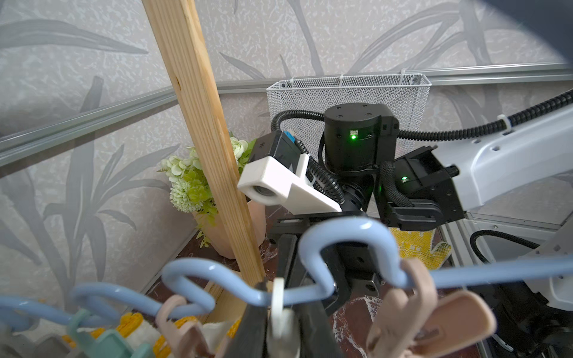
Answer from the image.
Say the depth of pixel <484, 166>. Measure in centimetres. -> 18.7
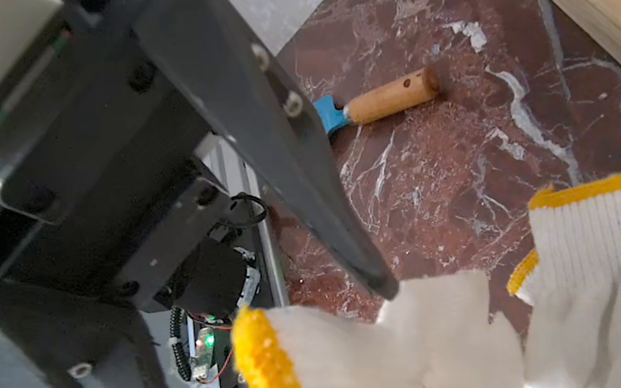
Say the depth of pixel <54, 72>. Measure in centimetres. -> 14.1
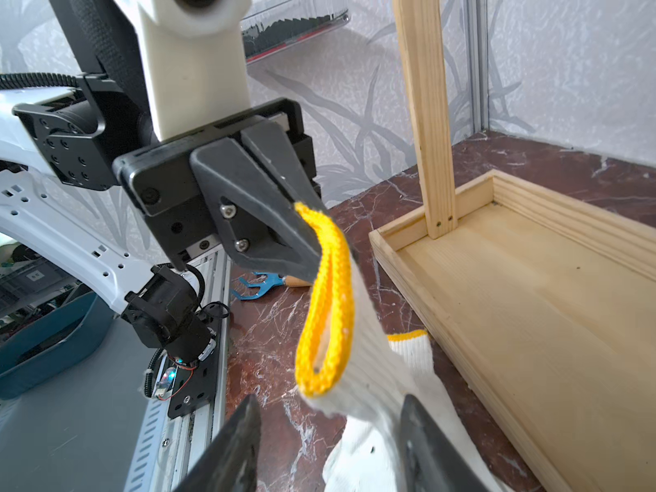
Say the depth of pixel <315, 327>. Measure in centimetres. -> 8.7
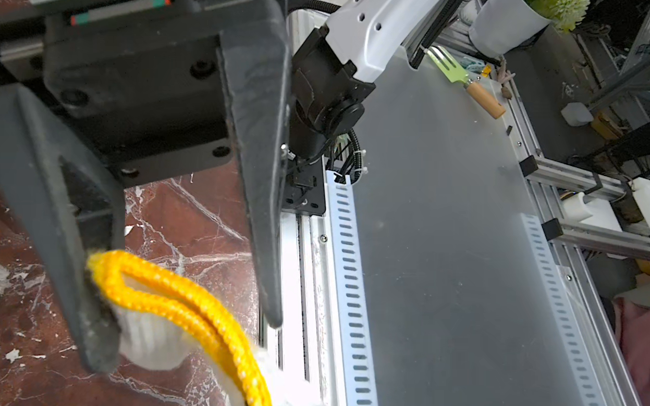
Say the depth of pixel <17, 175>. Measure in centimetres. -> 8.4
